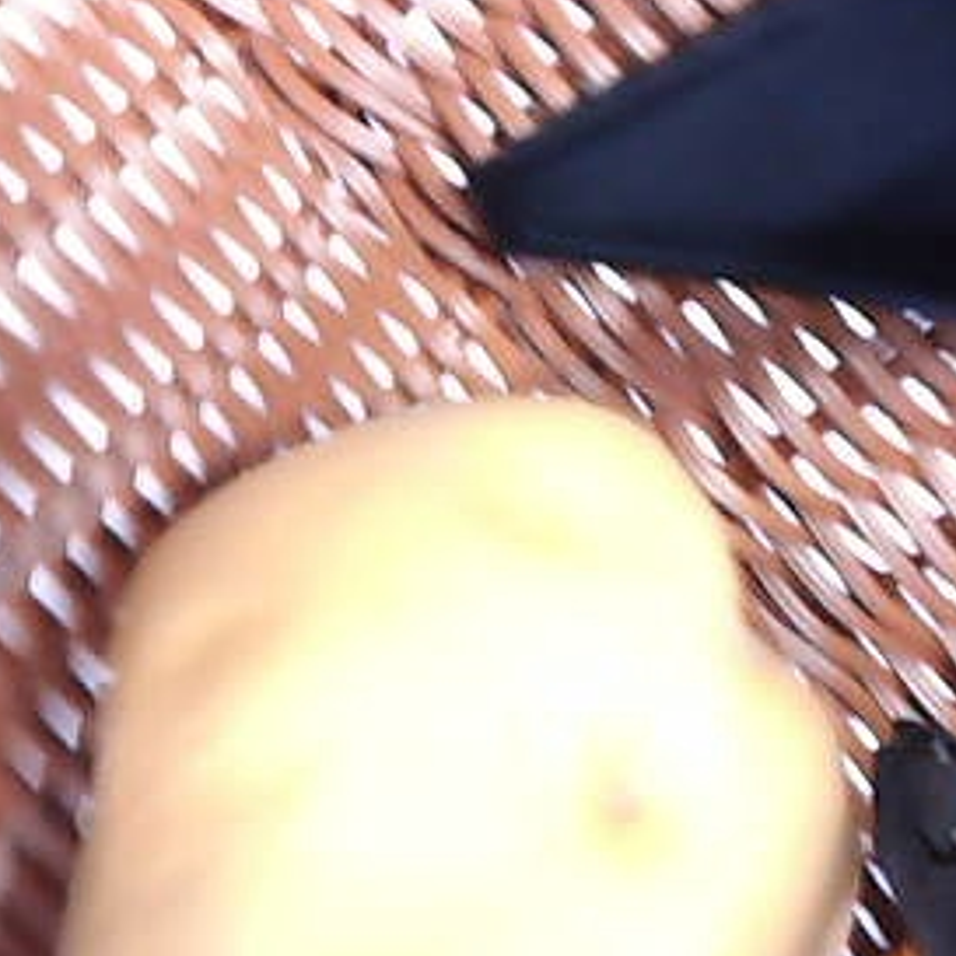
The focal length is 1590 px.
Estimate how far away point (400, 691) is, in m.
0.100
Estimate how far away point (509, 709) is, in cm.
10.0
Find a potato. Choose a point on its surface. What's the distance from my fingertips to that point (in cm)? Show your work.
Where the fingertips would meet: pixel (344, 782), depth ~ 13.3 cm
Potato: pixel (453, 929), depth ~ 9.4 cm
Forward = object depth - fingertip depth = 9.4 - 13.3 = -3.9 cm
Right of the fingertips ~ 0.6 cm
Down from the fingertips ~ 0.1 cm
Straight-line distance = sqrt(forward**2 + right**2 + down**2) = sqrt((-3.9)**2 + 0.6**2 + 0.1**2) = 3.9 cm
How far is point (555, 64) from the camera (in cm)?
15.2
